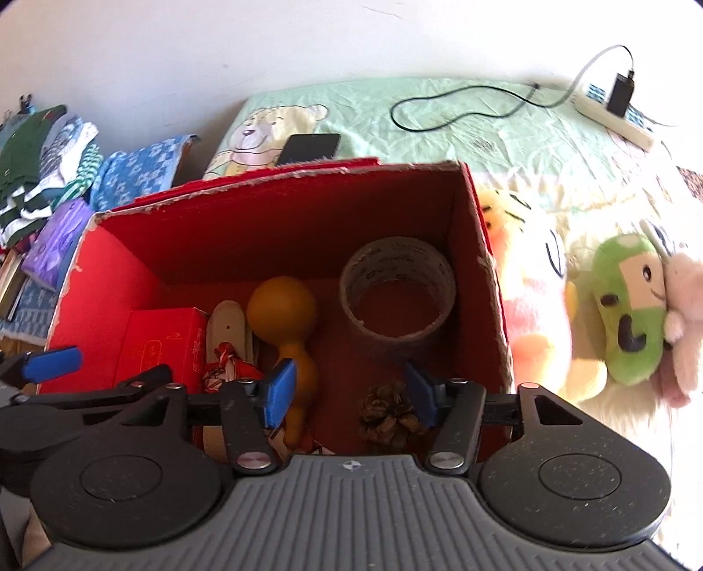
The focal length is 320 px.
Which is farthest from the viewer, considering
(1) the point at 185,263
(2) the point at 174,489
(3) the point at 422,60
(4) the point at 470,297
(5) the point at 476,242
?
(3) the point at 422,60

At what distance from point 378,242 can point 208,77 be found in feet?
1.654

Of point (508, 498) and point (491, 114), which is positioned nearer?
point (508, 498)

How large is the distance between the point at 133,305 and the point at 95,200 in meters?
0.398

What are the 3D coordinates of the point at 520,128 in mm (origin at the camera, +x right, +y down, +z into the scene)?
(235, -219, 379)

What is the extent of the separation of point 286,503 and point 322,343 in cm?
22.0

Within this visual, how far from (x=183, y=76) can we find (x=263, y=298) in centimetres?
51.9

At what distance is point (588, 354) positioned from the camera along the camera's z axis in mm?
228

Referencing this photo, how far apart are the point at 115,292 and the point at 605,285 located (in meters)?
0.418

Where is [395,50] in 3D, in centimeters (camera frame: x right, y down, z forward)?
(6.8, -37.9, 43.1)

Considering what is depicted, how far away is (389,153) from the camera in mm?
375

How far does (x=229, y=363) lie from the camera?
0.728ft

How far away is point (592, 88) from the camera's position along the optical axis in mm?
374

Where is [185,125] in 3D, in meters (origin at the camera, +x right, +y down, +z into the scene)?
(-0.350, -0.331, 0.561)

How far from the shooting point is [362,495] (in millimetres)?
46

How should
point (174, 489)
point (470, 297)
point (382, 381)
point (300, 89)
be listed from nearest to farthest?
1. point (174, 489)
2. point (470, 297)
3. point (382, 381)
4. point (300, 89)

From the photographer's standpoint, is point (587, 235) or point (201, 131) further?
point (201, 131)

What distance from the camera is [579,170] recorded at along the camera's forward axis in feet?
1.084

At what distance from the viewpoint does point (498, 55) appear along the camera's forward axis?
40.8 centimetres

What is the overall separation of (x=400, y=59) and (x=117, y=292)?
1.697ft

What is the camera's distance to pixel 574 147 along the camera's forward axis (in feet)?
1.158

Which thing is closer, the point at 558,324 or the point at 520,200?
the point at 558,324

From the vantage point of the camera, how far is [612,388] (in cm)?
20.9
